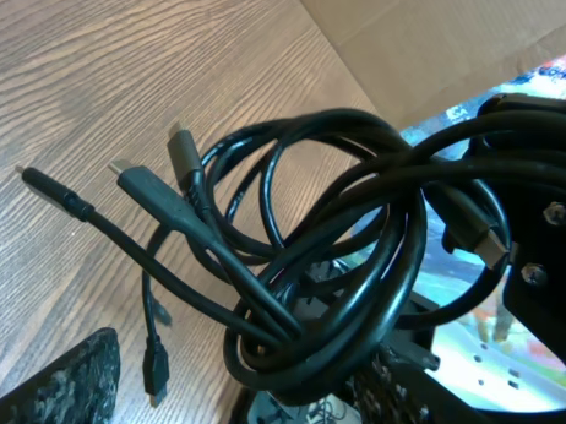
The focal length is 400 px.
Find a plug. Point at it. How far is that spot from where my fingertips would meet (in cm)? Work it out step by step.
Where the fingertips would meet: at (239, 351), depth ≈ 9.5 cm
Plug: at (157, 358), depth ≈ 34.8 cm
Ahead = object depth - fingertip depth = 34.8 - 9.5 = 25.3 cm
Right of the fingertips ≈ -7.5 cm
Down from the fingertips ≈ 9.6 cm
Total distance = sqrt(ahead^2 + right^2 + down^2) = sqrt(25.3^2 + (-7.5)^2 + 9.6^2) = 28.1 cm
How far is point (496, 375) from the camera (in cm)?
31.0
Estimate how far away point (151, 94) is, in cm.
43.7
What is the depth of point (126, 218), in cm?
37.3
